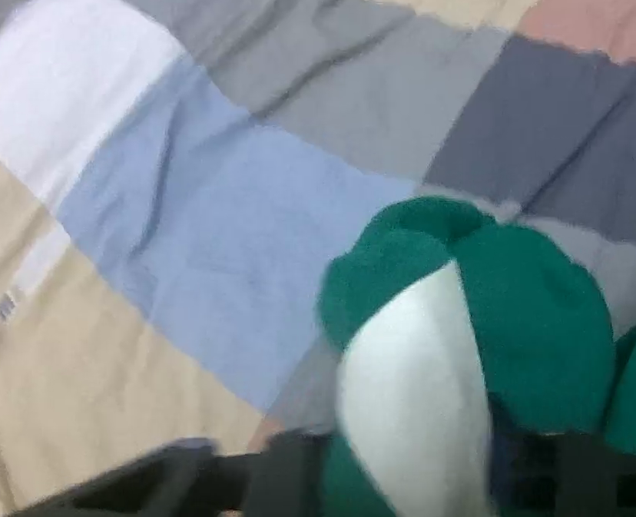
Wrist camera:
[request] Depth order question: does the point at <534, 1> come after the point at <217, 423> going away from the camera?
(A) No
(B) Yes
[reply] B
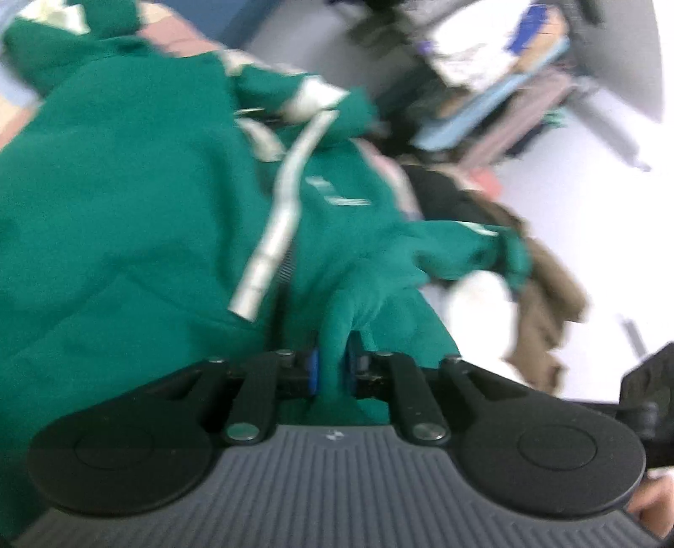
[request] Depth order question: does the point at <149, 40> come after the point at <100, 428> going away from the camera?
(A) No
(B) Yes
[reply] B
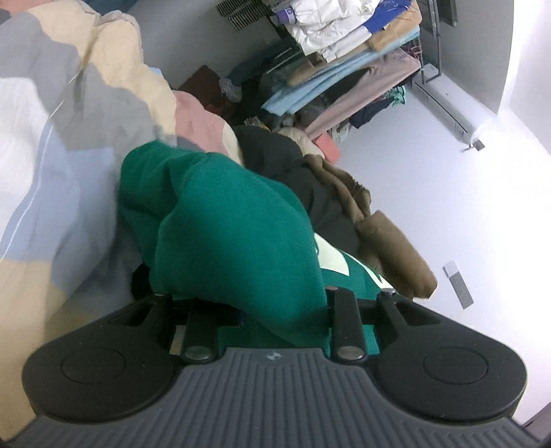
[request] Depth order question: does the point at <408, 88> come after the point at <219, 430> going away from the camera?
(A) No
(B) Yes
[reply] B
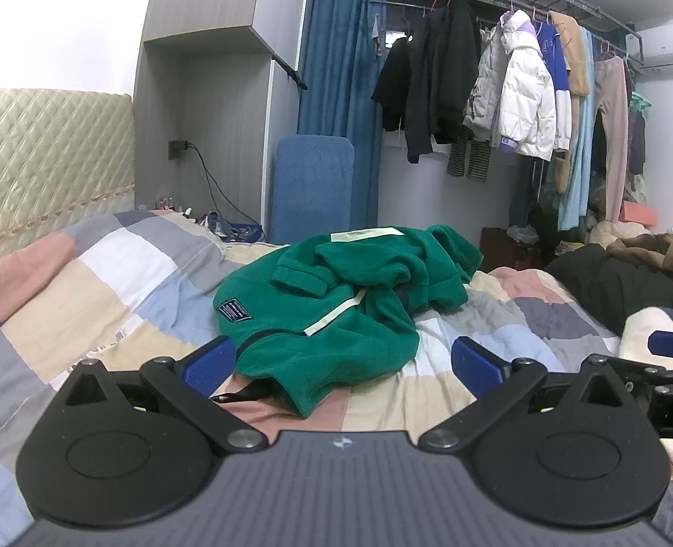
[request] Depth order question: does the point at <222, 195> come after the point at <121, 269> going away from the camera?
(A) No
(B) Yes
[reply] B
